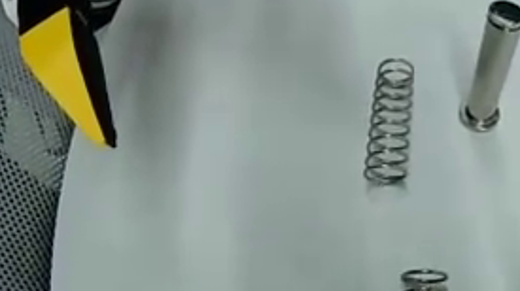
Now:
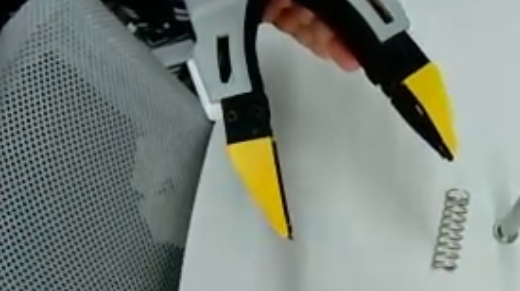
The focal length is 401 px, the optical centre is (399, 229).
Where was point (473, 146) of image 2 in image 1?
[414, 17]
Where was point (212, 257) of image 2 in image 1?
[82, 226]
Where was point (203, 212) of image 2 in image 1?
[75, 172]
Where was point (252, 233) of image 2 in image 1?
[124, 182]
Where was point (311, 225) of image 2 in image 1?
[193, 154]
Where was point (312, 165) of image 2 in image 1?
[198, 80]
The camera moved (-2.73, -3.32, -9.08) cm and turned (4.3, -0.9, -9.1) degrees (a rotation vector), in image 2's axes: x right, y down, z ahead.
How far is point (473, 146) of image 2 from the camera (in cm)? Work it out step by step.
Same point in image 1: (414, 17)
Lens distortion: too large to triangulate
Estimated depth ~ 29.1 cm
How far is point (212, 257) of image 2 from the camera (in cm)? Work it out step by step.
Same point in image 1: (82, 226)
Lens distortion: too large to triangulate
Estimated depth ~ 24.4 cm
